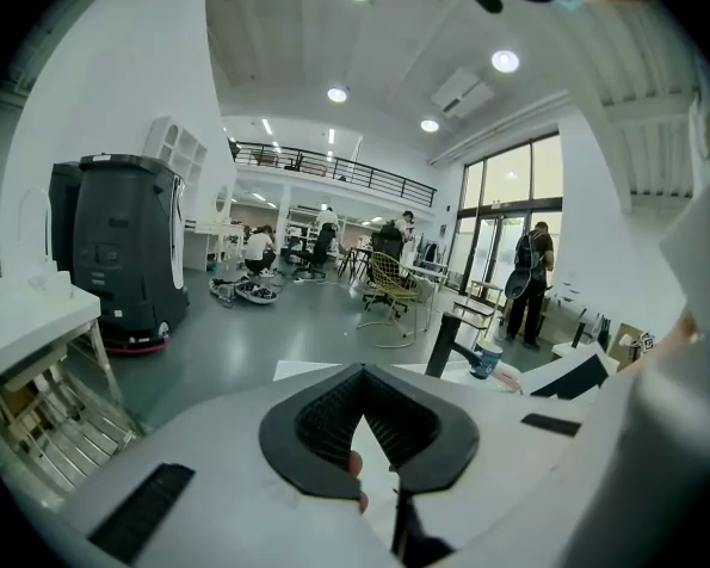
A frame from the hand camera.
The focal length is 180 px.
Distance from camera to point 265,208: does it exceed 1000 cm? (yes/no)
No

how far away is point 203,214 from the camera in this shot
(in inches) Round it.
Maybe 87 in.

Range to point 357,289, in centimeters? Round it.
307 cm from the camera.

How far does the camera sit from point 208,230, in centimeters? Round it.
198 cm or so.

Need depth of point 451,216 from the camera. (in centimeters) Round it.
Estimated at 497 cm.

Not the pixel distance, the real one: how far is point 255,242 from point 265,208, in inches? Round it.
160 in or so.

